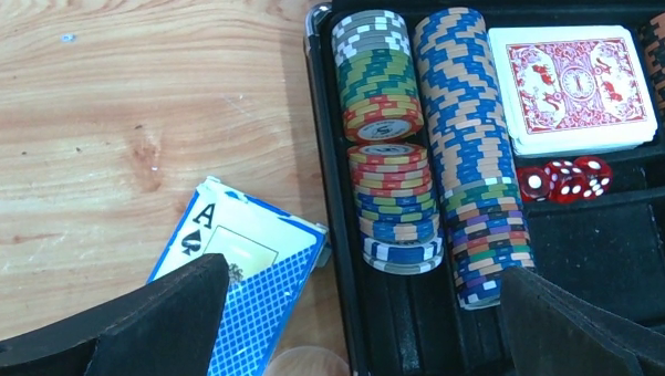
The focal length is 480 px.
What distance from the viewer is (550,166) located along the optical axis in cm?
25.0

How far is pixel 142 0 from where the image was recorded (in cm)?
27.6

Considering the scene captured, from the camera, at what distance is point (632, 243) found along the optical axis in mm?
264

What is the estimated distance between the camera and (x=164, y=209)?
0.247 meters

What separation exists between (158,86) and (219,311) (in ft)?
0.526

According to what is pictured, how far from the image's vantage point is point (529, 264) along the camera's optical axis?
0.214m

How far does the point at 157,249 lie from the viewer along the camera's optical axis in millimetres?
242

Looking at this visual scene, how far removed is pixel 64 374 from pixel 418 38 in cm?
22.3

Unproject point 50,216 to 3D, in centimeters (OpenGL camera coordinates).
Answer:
(-13.7, -1.4, -24.0)

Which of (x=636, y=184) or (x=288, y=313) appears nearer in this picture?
(x=288, y=313)

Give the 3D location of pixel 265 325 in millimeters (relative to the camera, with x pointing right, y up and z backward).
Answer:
(-31, -63, -218)

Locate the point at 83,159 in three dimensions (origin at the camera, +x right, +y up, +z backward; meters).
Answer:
(-0.125, 0.014, -0.249)

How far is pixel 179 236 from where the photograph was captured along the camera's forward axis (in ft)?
0.734

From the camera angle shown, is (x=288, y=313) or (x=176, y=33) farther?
(x=176, y=33)

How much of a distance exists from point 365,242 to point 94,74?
6.64 inches

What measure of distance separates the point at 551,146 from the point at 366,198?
0.356 ft

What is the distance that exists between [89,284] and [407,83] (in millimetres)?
181

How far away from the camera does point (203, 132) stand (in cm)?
26.0

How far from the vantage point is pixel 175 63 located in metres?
0.269

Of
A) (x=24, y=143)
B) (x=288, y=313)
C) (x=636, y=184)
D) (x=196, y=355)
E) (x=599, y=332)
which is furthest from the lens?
(x=636, y=184)

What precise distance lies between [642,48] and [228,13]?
9.61 inches

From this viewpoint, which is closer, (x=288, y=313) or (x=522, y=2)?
(x=288, y=313)

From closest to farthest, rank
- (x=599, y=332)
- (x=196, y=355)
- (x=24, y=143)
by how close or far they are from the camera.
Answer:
1. (x=599, y=332)
2. (x=196, y=355)
3. (x=24, y=143)
